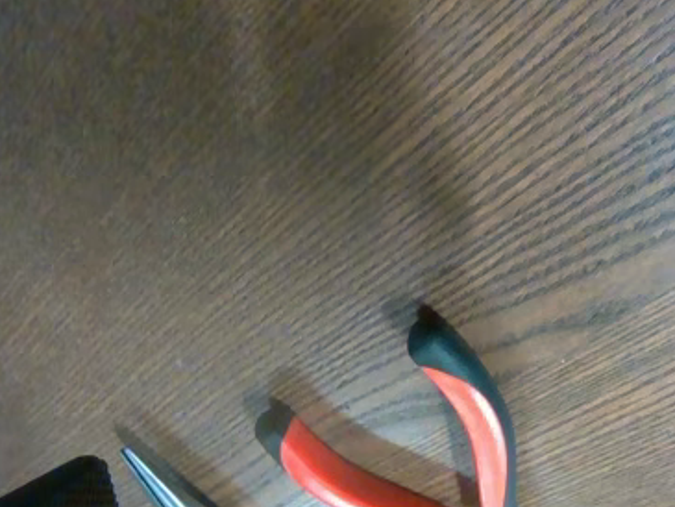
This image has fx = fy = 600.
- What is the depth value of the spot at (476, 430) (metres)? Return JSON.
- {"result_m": 0.155}
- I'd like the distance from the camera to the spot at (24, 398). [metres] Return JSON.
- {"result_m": 0.222}
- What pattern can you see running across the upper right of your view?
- Dark, roughly parallel grain lines run diagonally across it.
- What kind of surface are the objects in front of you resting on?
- They are resting on a brown wooden surface.
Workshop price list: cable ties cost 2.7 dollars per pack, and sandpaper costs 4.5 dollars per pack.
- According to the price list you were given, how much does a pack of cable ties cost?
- A pack of cable ties costs 2.7 dollars.
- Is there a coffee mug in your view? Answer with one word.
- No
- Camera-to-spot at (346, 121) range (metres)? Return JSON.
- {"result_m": 0.143}
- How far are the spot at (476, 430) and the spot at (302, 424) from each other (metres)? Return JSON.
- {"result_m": 0.056}
